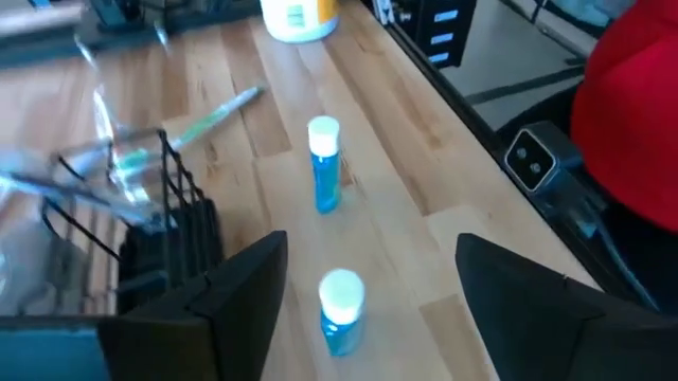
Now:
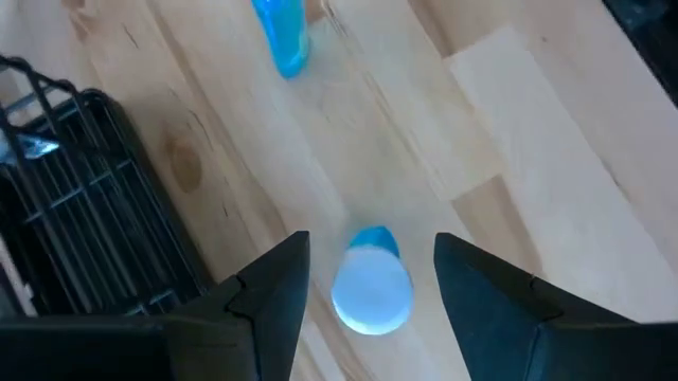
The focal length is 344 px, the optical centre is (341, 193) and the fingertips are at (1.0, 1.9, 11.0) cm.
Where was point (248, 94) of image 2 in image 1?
[295, 219]
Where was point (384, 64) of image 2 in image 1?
[384, 214]
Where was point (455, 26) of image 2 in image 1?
[432, 200]
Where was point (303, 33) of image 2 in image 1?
[337, 186]
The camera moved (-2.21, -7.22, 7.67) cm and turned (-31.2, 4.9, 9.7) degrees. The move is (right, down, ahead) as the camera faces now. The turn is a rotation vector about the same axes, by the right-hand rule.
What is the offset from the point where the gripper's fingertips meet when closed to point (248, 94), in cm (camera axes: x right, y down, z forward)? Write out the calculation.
In image 1: (295, 219)
Lens distortion: small
Corrected for the turn = (295, 219) rotated by (31.2, -4.9, -9.7) degrees = (245, 30)
Disparity in y = 30 − 94 = -64 px
Pixels from centre = 30 − 193 = -163 px
Depth = (focal length × move down − pixels from centre × move ahead) / disparity = (344 × (-7.22) − (-163) × 7.67) / (-64) = (-2483.68 − (-1250.21)) / (-64) = -1233.47 / (-64) = 19.3 cm
Right of the camera = (x − centre x) × depth / focal length = (248 − 341) × 19.3 / 344 = -5.2 cm
Down from the camera = (y − centre y) × depth / focal length = (94 − 193) × 19.3 / 344 = -5.6 cm
From the fingertips = (right, down, depth) − fingertips = (-5.2, -5.6, 19.3) − (1.0, 1.9, 11.0) = (-6.2, -7.5, 8.3) cm
Between the fingers? no
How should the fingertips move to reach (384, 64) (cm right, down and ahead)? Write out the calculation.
In image 1: (384, 214)
Lens distortion: small
Corrected for the turn = (384, 214) rotated by (31.2, -4.9, -9.7) degrees = (343, 7)
Disparity in y = 7 − 64 = -57 px
Pixels from centre = 7 − 193 = -186 px
Depth = (focal length × move down − pixels from centre × move ahead) / disparity = (344 × (-7.22) − (-186) × 7.67) / (-57) = (-2483.68 − (-1426.62)) / (-57) = -1057.06 / (-57) = 18.5 cm
Right of the camera = (x − centre x) × depth / focal length = (384 − 341) × 18.5 / 344 = 2.3 cm
Down from the camera = (y − centre y) × depth / focal length = (64 − 193) × 18.5 / 344 = -6.9 cm
From the fingertips = (right, down, depth) − fingertips = (2.3, -6.9, 18.5) − (1.0, 1.9, 11.0) = (1.3, -8.8, 7.5) cm
Between the fingers? no
